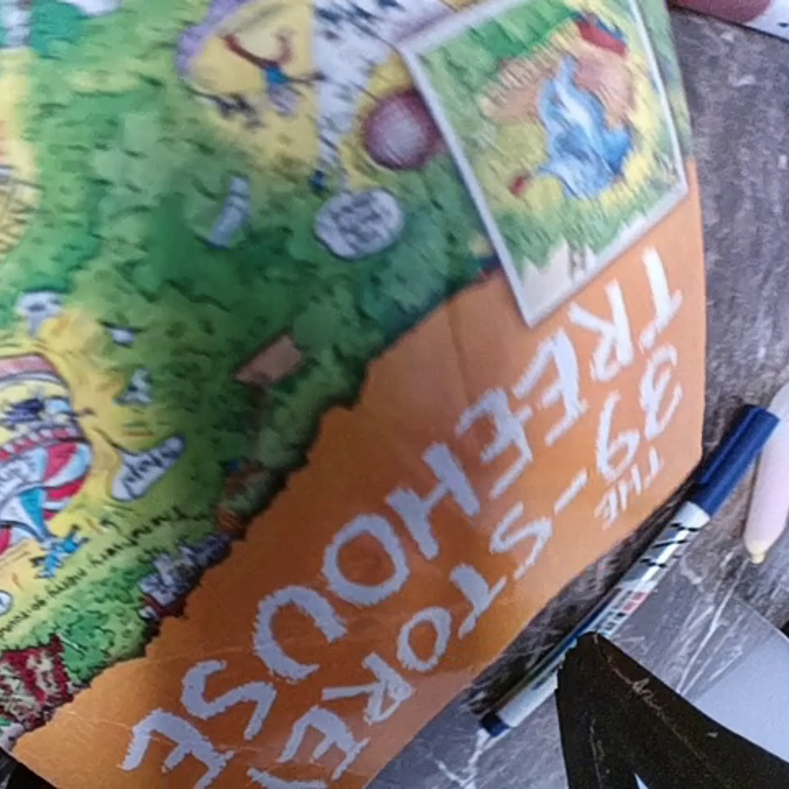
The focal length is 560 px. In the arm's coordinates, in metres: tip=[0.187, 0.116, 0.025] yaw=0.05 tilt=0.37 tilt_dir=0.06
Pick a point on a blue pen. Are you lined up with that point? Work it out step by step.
Blue pen: pixel (738, 451)
Where the gripper would land: (322, 680)
Offset right in the image ≈ 0.145 m
Offset up in the image ≈ 0.008 m
Image right, in the arm's axes = (cos(yaw), sin(yaw)) = (cos(0.05), sin(0.05)) = (0.999, 0.050)
Image up, in the arm's axes = (-sin(yaw), cos(yaw)) = (-0.050, 0.999)
Move = offset right × image right + offset up × image up = 0.145 × (0.999, 0.050) + 0.008 × (-0.050, 0.999) = (0.144, 0.015) m
Target = tip + move = (0.187, 0.116) + (0.144, 0.015) = (0.331, 0.131) m
Length of the move = √(0.144² + 0.015²) = 0.145 m
Lined up (within 0.02 m)? 0.145 ≥ 0.02, so no
